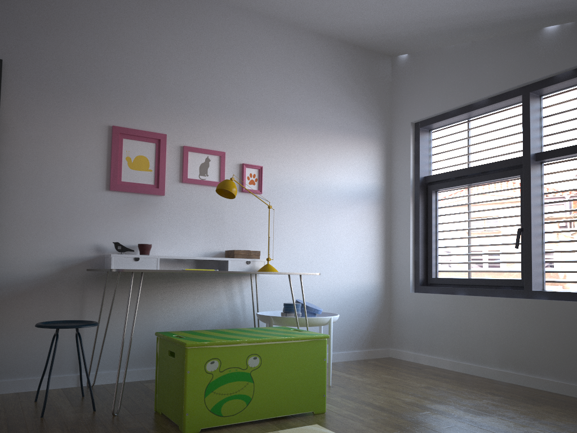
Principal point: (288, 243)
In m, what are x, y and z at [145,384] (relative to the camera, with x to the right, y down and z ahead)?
(-0.94, 0.93, 3.30)

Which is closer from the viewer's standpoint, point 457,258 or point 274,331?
point 274,331

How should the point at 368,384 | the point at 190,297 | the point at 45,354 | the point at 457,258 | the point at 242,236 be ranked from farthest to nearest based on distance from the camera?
the point at 457,258 → the point at 242,236 → the point at 190,297 → the point at 368,384 → the point at 45,354

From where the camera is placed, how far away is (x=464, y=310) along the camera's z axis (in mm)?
3912

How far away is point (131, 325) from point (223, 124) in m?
1.63

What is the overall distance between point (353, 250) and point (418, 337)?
94cm

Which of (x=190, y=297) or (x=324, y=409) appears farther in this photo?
(x=190, y=297)

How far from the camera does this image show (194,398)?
2.29 m

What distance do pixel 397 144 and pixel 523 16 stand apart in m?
1.55

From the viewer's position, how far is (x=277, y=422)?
8.18 ft

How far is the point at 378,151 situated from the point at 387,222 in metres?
0.67

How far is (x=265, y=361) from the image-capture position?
8.19 ft

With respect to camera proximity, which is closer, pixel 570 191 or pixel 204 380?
pixel 204 380

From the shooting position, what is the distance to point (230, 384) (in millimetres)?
2393

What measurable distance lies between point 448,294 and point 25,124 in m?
3.32

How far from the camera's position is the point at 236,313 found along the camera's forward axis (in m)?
3.80

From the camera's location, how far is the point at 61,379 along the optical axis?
10.3 ft

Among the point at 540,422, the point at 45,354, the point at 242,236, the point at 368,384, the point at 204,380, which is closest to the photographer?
the point at 204,380

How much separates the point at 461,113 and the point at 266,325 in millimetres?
2329

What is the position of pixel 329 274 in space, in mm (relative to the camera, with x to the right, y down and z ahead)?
(350, 259, 4271)

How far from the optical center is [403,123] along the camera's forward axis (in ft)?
15.0

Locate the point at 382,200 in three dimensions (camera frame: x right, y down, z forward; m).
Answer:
(0.87, -0.40, 4.62)

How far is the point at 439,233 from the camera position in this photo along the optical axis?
4385mm
